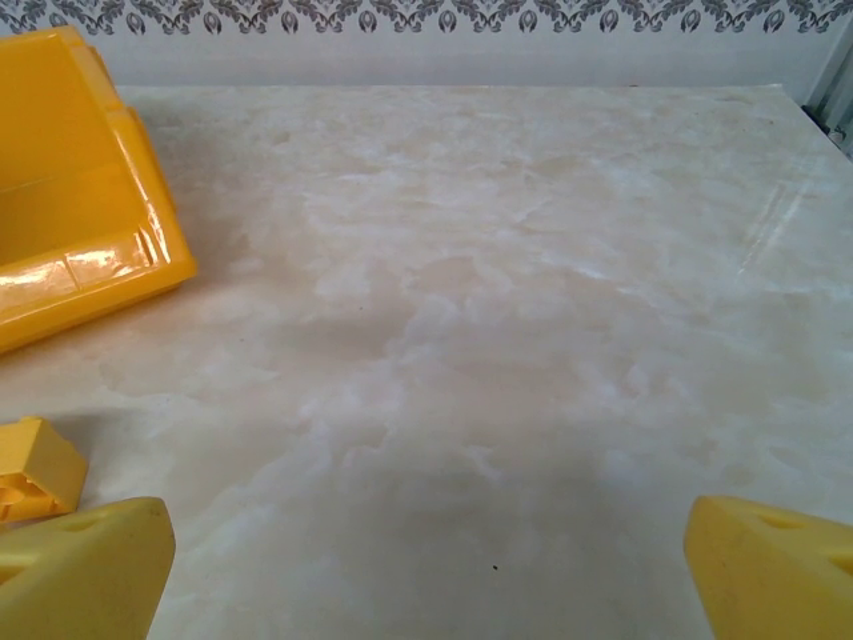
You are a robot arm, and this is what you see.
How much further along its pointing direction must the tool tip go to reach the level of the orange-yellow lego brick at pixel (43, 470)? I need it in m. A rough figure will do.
0.07 m
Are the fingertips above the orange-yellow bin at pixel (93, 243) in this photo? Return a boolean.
false
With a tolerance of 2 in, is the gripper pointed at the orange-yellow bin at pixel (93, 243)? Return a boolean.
false
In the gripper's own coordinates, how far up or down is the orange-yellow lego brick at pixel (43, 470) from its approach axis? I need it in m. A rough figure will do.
0.04 m down
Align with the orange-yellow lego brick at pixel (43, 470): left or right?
left
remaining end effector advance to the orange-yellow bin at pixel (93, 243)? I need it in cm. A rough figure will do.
14 cm
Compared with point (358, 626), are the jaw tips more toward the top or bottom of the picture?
top
